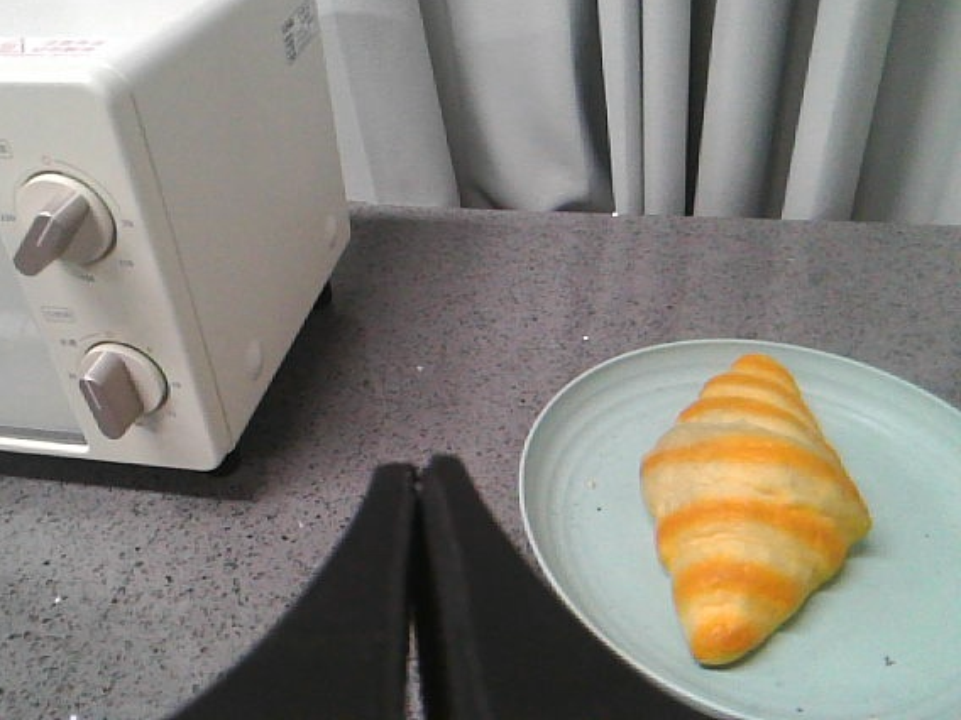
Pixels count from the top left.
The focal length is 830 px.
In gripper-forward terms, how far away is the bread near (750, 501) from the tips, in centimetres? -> 16
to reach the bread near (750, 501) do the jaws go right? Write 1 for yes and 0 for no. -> 1
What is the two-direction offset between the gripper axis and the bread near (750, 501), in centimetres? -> 12 to the right / 11 down
